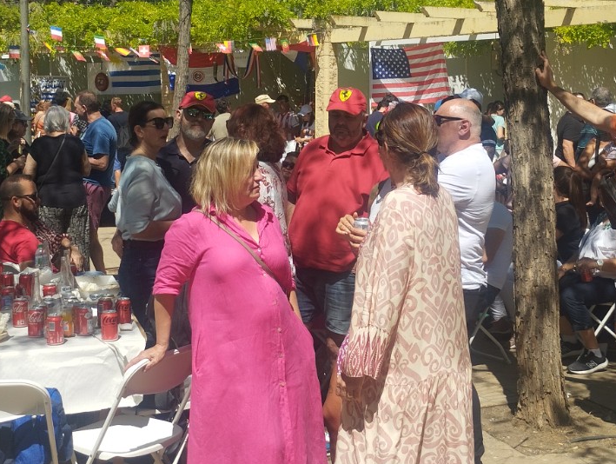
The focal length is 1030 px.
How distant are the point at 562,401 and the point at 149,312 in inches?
91.3

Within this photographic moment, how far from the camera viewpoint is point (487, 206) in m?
5.20

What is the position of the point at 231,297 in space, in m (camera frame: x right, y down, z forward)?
(-0.27, 0.23, 3.75)

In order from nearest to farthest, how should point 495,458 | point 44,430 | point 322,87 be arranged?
point 44,430, point 495,458, point 322,87

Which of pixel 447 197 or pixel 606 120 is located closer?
pixel 447 197

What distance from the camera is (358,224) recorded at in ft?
13.8

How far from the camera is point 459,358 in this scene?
3.51 meters

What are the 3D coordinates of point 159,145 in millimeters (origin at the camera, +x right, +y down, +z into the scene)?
(-881, -515, 6123)

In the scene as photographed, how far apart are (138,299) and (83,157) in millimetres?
2814

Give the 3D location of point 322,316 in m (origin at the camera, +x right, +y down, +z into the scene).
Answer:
(0.07, 0.42, 5.23)

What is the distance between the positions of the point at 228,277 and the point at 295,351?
0.39 m

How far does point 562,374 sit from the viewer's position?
5.76 meters

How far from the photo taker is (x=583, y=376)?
678cm

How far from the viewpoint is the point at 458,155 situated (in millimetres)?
5160

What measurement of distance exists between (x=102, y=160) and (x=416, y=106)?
254 inches

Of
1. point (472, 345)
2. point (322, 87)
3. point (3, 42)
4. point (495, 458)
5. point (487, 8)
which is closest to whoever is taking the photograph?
point (495, 458)

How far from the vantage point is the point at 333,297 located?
5.01 m

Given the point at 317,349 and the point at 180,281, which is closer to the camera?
the point at 180,281

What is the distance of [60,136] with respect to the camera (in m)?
8.33

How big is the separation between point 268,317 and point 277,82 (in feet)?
73.0

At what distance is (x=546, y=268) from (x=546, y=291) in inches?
5.1

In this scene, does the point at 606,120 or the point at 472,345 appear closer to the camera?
the point at 606,120

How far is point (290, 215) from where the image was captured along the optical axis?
19.6ft
